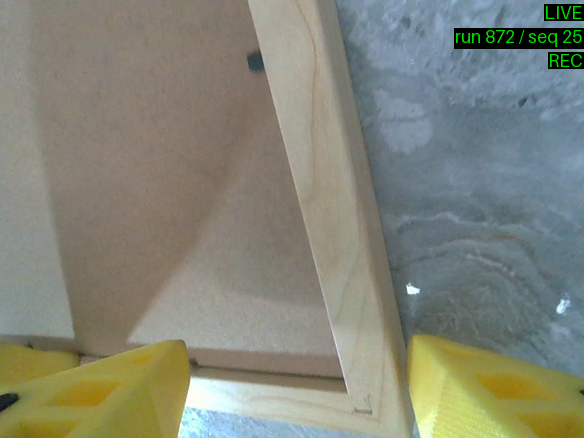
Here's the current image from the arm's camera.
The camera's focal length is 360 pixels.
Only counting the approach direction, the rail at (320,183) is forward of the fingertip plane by 1.2 cm.
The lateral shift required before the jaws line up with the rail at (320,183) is 0.5 cm to the right.
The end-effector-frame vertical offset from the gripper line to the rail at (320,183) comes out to 4.3 cm up.
